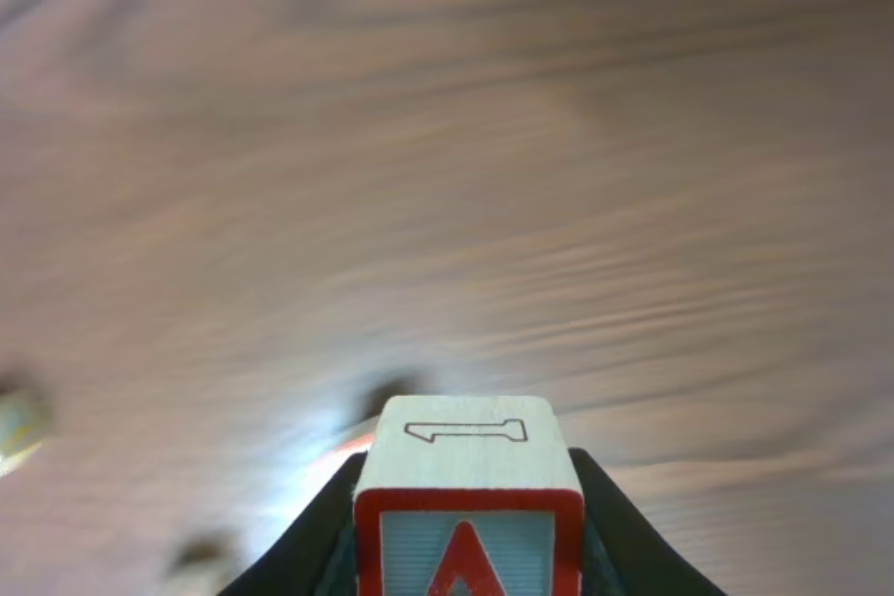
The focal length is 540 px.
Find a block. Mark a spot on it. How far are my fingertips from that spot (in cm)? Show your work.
Where the fingertips would meet: pixel (459, 492), depth: about 9.5 cm
Block: pixel (467, 490), depth: about 7.1 cm
Forward = object depth - fingertip depth = 7.1 - 9.5 = -2.4 cm
Right of the fingertips: about 0.1 cm
Down from the fingertips: about -0.9 cm
Total distance = sqrt(forward^2 + right^2 + down^2) = sqrt((-2.4)^2 + 0.1^2 + (-0.9)^2) = 2.6 cm
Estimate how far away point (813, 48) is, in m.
0.216
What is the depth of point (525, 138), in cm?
23.2
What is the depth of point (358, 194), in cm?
24.2
